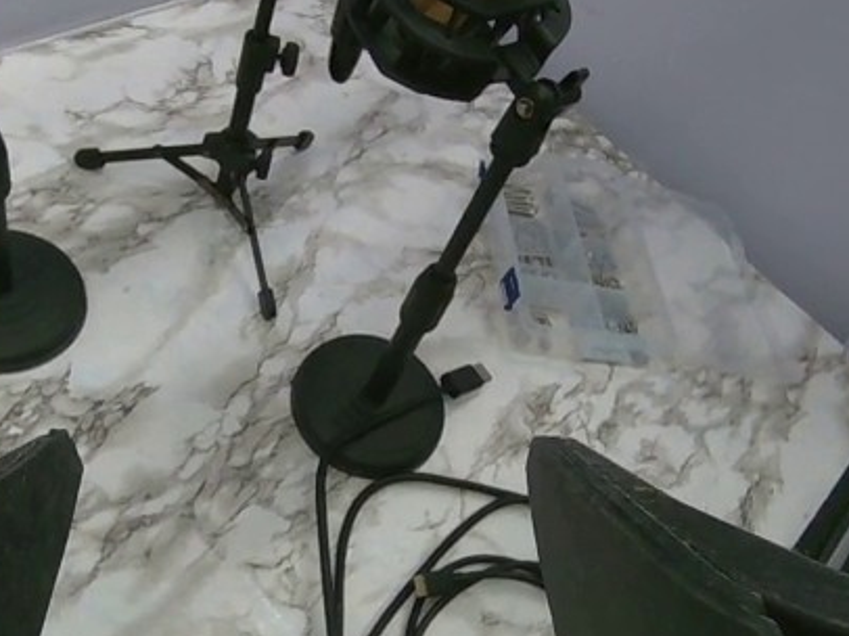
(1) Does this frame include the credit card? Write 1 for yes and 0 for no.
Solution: 0
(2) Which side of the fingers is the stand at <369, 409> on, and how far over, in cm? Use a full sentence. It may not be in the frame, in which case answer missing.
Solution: Measured sideways from the fingers, the position of the stand at <369, 409> is 2.5 cm right.
